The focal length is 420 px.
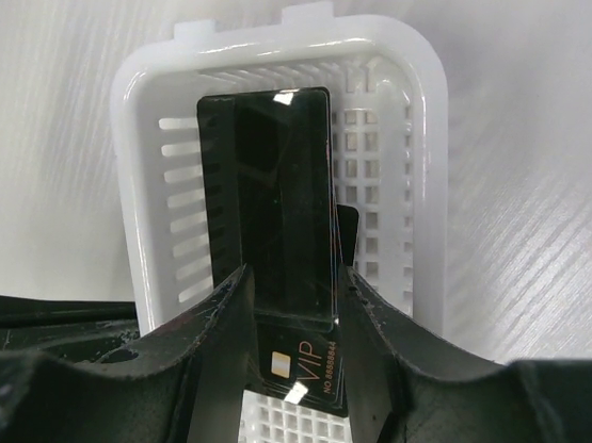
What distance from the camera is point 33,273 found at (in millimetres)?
234

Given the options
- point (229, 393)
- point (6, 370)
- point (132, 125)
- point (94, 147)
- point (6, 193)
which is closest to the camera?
point (6, 370)

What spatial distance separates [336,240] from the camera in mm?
153

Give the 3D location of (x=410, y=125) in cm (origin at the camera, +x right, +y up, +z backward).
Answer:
(3.9, 3.3, -14.0)

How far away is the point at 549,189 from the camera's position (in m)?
0.130

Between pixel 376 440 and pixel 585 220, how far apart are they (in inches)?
4.04

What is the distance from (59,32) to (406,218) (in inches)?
6.72

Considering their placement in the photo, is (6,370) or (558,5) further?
(558,5)

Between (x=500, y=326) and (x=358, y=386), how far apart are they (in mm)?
80

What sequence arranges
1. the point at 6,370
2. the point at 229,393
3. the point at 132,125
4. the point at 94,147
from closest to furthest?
the point at 6,370 < the point at 229,393 < the point at 132,125 < the point at 94,147

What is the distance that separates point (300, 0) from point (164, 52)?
2.00 inches

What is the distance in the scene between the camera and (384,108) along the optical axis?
0.142 meters

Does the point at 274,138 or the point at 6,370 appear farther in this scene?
the point at 274,138

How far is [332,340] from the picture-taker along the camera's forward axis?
0.538 ft

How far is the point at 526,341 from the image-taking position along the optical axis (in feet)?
0.476

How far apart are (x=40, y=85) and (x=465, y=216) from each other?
19.7cm

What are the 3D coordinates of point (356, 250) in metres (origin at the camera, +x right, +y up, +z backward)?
(0.023, -0.011, -0.158)

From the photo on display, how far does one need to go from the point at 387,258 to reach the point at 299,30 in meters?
0.085

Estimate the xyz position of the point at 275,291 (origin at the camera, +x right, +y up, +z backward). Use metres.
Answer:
(-0.008, -0.028, -0.166)

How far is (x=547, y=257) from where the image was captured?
136mm

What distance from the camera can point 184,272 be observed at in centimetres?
16.7

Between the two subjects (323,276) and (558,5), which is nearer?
(558,5)

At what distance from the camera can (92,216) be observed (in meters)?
0.206
